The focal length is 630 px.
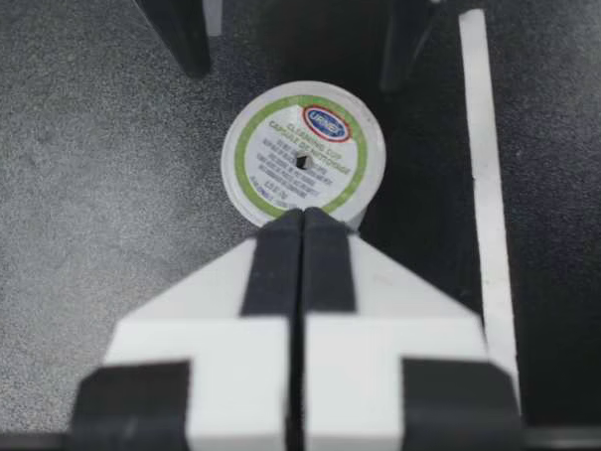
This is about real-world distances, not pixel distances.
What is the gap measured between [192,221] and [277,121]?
62 millimetres

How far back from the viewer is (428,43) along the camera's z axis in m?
0.238

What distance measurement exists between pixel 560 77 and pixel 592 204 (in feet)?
0.157

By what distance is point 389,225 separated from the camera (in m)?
0.220

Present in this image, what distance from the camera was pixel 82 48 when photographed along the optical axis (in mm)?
258

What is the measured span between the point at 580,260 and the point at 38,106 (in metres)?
0.211

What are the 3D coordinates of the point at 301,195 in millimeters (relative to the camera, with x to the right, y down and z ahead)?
(0, -9, 178)

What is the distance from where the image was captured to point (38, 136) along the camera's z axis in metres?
0.250

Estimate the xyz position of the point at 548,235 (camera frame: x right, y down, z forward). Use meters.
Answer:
(0.083, 0.003, 0.212)

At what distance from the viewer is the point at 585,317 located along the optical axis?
0.203 m

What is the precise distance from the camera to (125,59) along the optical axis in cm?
25.4

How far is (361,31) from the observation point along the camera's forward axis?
0.242 meters

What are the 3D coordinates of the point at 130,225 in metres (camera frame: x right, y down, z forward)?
(-0.063, 0.000, 0.233)

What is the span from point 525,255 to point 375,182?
0.222 feet

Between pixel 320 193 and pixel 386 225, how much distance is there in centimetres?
5.0

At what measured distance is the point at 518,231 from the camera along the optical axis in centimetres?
21.3

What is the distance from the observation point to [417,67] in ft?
0.773

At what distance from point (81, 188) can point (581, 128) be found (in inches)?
7.20
